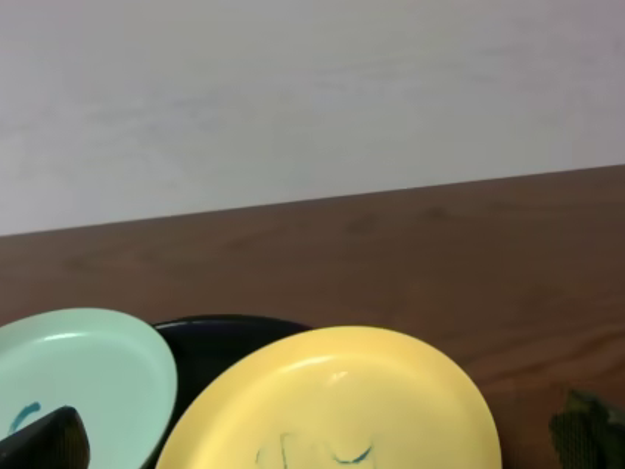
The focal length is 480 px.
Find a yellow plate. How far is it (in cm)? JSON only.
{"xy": [336, 440], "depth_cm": 27.6}
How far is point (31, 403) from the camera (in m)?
0.328
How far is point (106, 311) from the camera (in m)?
0.371
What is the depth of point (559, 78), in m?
0.541
